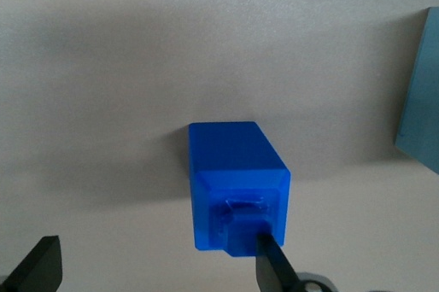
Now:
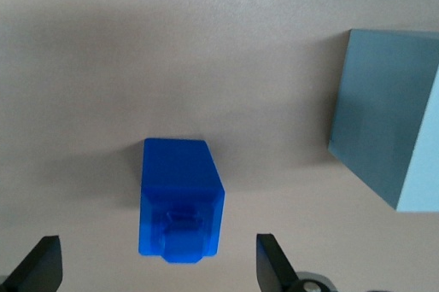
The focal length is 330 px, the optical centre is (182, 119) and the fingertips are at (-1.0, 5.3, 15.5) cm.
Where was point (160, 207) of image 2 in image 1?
[217, 195]
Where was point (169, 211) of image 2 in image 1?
[228, 198]
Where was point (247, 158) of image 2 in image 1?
[304, 152]
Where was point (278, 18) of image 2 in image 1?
out of view
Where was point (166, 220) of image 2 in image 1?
[225, 209]
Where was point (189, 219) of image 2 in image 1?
[252, 207]
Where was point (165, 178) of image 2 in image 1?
[219, 162]
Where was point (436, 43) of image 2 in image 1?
out of view
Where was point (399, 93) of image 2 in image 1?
out of view
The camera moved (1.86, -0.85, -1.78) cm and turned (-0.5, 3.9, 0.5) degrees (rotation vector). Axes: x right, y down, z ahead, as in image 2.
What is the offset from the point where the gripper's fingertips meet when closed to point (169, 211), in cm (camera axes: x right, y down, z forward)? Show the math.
Match in image 1: (228, 198)
Lens distortion: small
Corrected for the turn = (228, 198) rotated by (0.5, -3.9, -0.5) degrees = (206, 194)
Parallax in x = 206 − 169 = 37 px
Pixels from centre = 206 − 182 = 24 px
Depth = (focal length × move right − pixels from centre × move ahead) ÷ parallax = (330 × 1.86 − 24 × (-1.78)) ÷ 37 = (613.8 − (-42.72)) ÷ 37 = 656.52 ÷ 37 = 17.7 cm
Right of the camera = (x − centre x) × depth ÷ focal length = (169 − 182) × 17.7 ÷ 330 = -0.7 cm
Down from the camera = (y − centre y) × depth ÷ focal length = (211 − 119) × 17.7 ÷ 330 = 4.9 cm
Offset = (right, down, depth) − fingertips = (-0.7, 4.9, 17.7) − (-1.0, 5.3, 15.5) = (0.3, -0.4, 2.2) cm
Between the fingers? no
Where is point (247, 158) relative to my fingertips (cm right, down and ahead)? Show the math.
Match in image 1: (304, 152)
Lens distortion: small
Corrected for the turn = (304, 152) rotated by (0.5, -3.9, -0.5) degrees = (279, 147)
Parallax in x = 279 − 247 = 32 px
Pixels from centre = 279 − 182 = 97 px
Depth = (focal length × move right − pixels from centre × move ahead) ÷ parallax = (330 × 1.86 − 97 × (-1.78)) ÷ 32 = (613.8 − (-172.66)) ÷ 32 = 786.46 ÷ 32 = 24.6 cm
Right of the camera = (x − centre x) × depth ÷ focal length = (247 − 182) × 24.6 ÷ 330 = 4.8 cm
Down from the camera = (y − centre y) × depth ÷ focal length = (158 − 119) × 24.6 ÷ 330 = 2.9 cm
Offset = (right, down, depth) − fingertips = (4.8, 2.9, 24.6) − (-1.0, 5.3, 15.5) = (5.8, -2.4, 9.1) cm
Between the fingers? no
